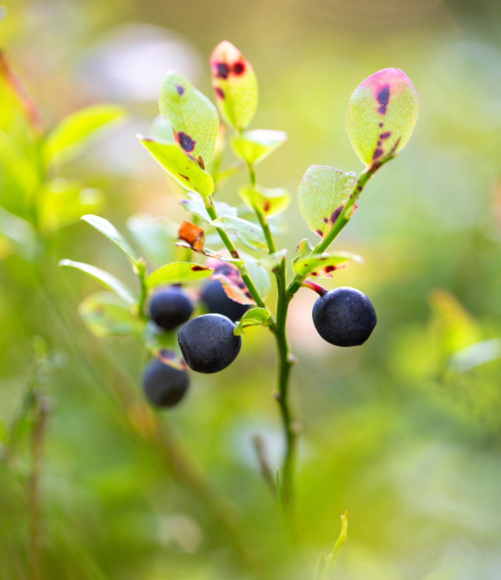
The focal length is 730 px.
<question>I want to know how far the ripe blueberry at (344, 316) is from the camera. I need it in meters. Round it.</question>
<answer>0.09 meters</answer>
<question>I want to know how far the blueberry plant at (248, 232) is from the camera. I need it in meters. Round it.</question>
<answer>0.09 meters</answer>
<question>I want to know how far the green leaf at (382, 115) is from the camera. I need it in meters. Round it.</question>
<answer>0.09 meters</answer>
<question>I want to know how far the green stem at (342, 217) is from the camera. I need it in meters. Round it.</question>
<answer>0.09 meters</answer>
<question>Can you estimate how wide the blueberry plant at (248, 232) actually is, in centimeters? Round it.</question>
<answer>4 centimeters</answer>
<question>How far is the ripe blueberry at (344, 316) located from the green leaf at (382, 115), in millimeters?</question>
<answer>25 millimeters</answer>
